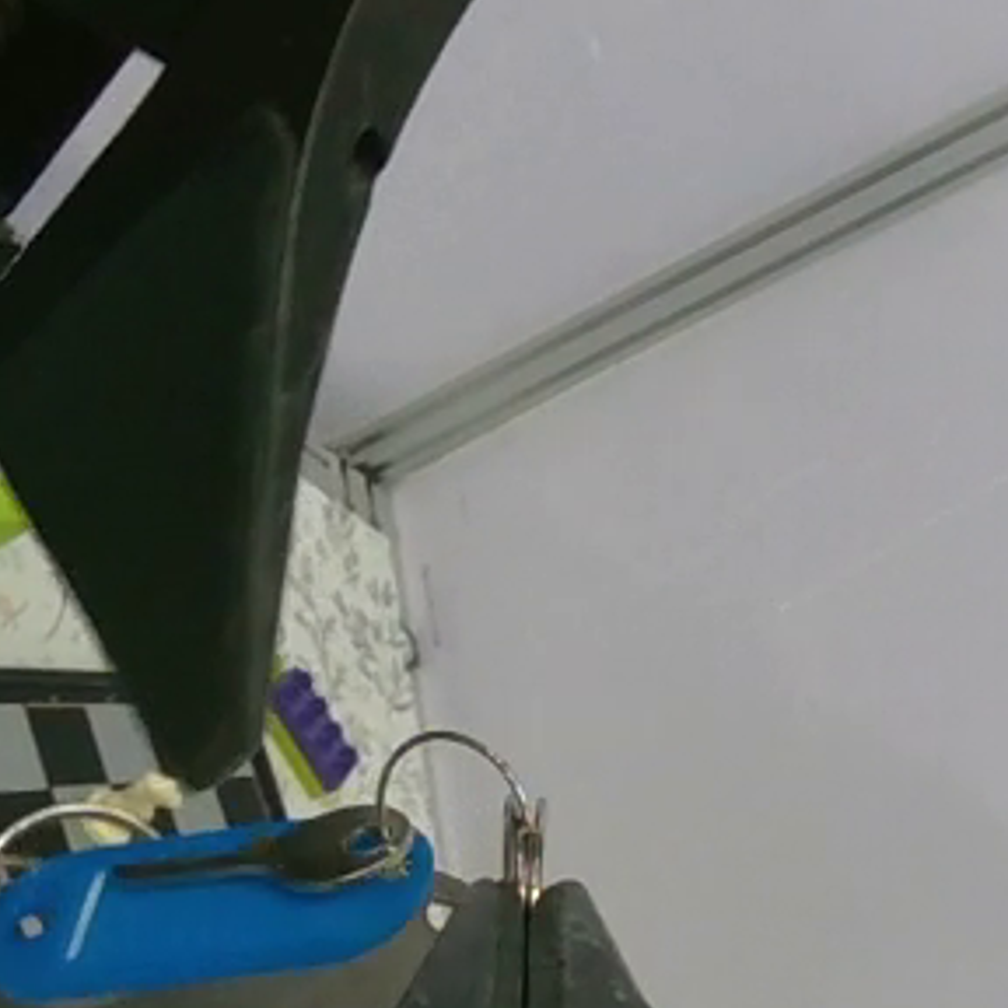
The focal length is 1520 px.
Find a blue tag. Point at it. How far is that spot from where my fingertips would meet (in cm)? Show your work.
Where the fingertips would meet: at (523, 901), depth ≈ 14.9 cm
Blue tag: at (264, 925), depth ≈ 14.8 cm
Forward = object depth - fingertip depth = 14.8 - 14.9 = -0.1 cm
Right of the fingertips ≈ -2.5 cm
Down from the fingertips ≈ 0.2 cm
Total distance = √(forward² + right² + down²) = √((-0.1)² + (-2.5)² + 0.2²) = 2.5 cm
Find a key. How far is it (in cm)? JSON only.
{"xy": [327, 852], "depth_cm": 14.9}
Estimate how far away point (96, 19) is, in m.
0.175
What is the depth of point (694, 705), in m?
0.889
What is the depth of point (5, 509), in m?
0.651
